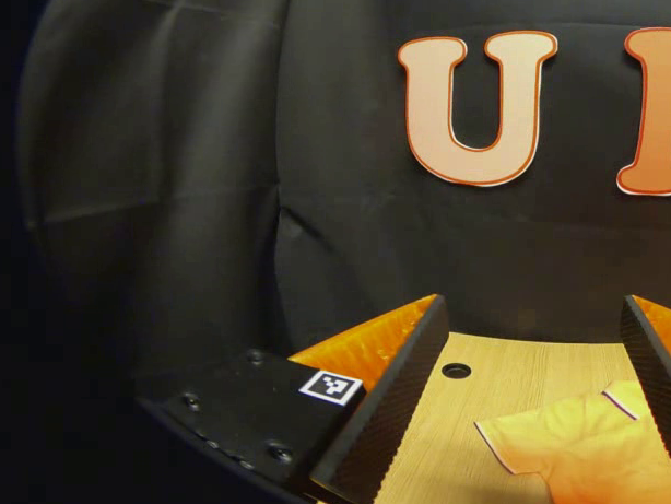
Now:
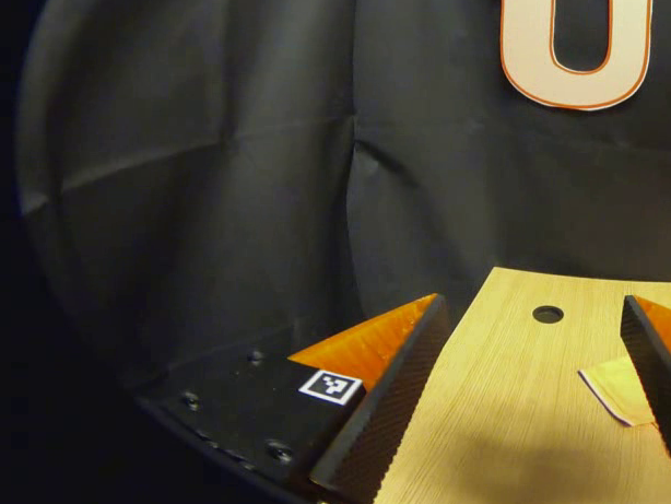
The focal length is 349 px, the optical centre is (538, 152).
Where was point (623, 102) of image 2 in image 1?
[515, 179]
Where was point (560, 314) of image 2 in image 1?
[468, 371]
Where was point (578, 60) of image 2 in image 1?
[474, 137]
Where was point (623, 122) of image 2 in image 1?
[519, 197]
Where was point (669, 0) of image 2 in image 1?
[559, 71]
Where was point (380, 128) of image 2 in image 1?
[300, 196]
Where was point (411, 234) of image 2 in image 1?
[333, 293]
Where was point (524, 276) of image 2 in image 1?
hidden
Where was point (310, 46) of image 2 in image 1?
[238, 118]
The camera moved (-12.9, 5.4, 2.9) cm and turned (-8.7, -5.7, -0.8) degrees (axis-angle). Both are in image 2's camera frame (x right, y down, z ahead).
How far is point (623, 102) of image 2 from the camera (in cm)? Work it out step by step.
In image 1: (515, 179)
Lens distortion: too large to triangulate
Depth by eye ≈ 59.7 cm
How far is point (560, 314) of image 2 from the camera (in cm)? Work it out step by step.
In image 1: (468, 371)
Lens distortion: too large to triangulate
Depth by eye ≈ 55.4 cm
